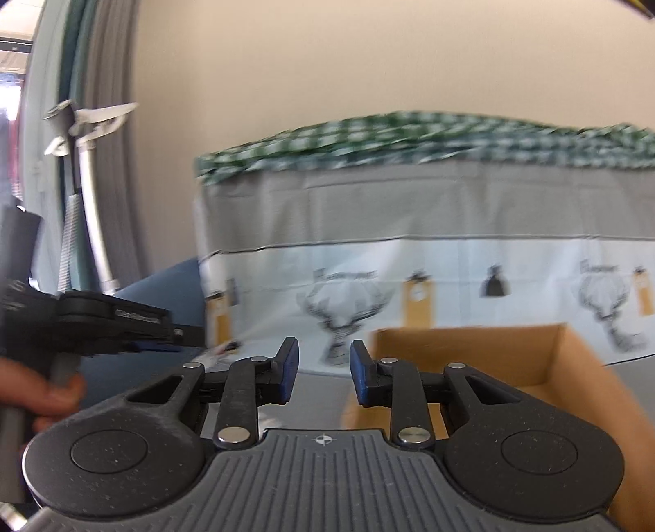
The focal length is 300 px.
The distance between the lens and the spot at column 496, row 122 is 65.9 cm.
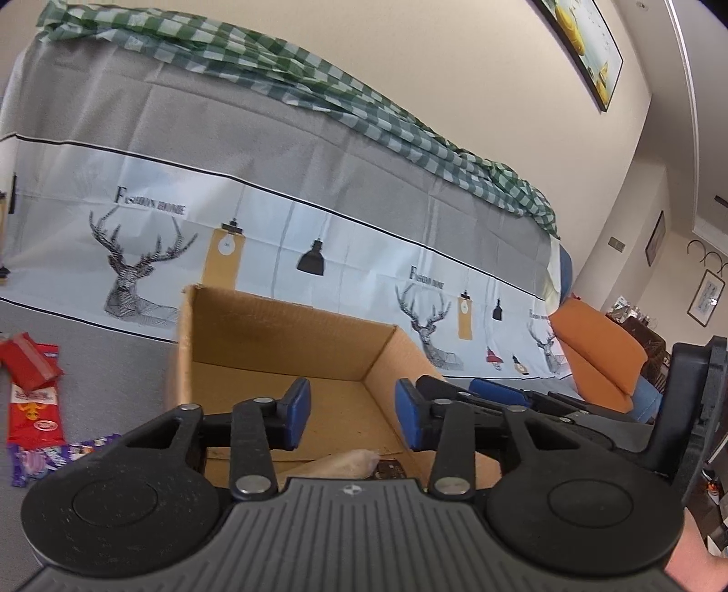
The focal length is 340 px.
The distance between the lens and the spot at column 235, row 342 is 37.2 cm.
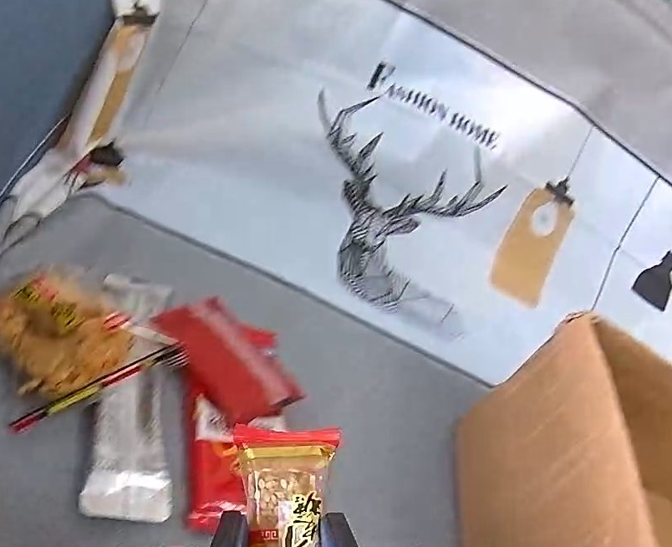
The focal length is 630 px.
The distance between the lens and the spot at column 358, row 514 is 32.8 cm.
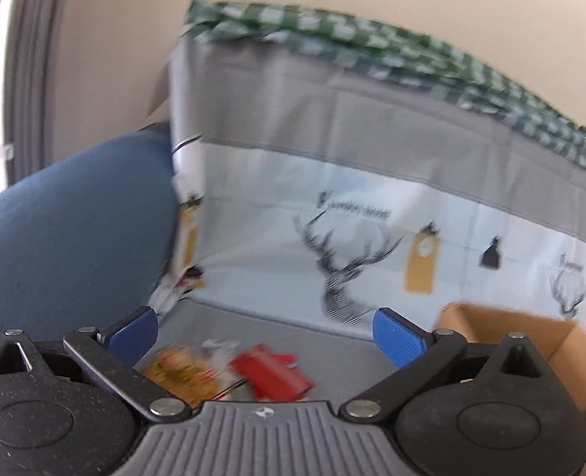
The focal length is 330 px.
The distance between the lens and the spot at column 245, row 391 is 32.2 cm.
